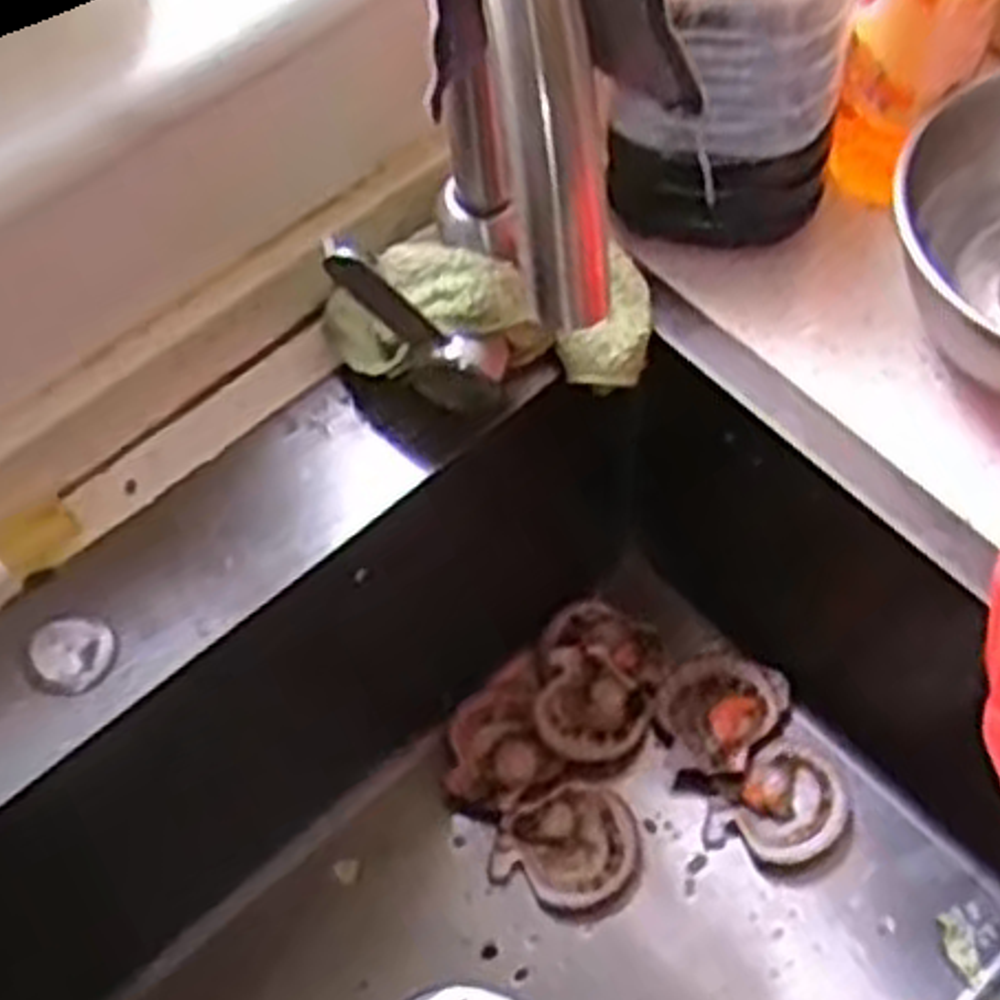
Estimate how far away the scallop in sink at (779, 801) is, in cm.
78.6
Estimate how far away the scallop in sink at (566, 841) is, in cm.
76.4
